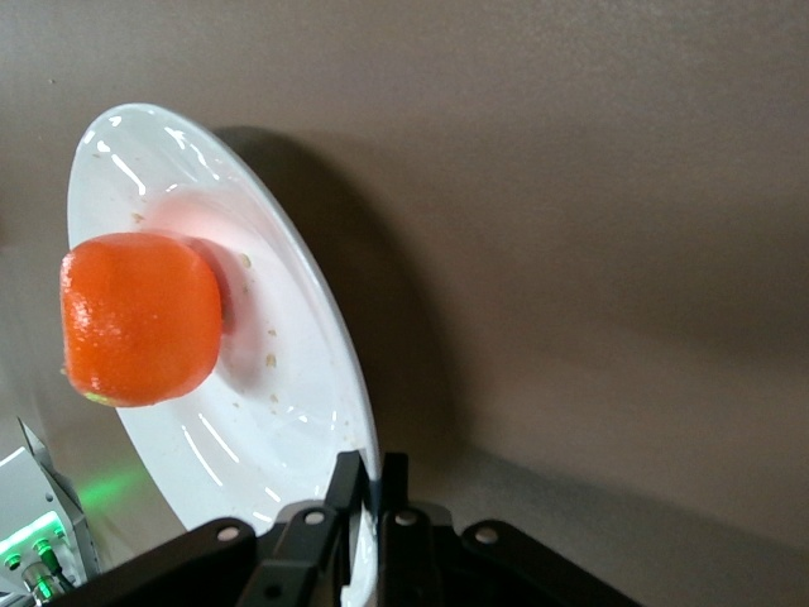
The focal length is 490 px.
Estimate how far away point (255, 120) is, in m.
0.177
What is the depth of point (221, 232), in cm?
19.7
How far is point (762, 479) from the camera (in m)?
0.108
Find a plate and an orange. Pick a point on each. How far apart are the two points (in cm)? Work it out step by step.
Plate: pixel (273, 417), depth ≈ 22.0 cm
Orange: pixel (139, 318), depth ≈ 18.5 cm
Difference across the image ≈ 6.2 cm
Depth difference = 22.0 - 18.5 = 3.5 cm
Distance = √(difference across the image² + depth difference²) = √(6.2² + 3.5²) = 7.1 cm
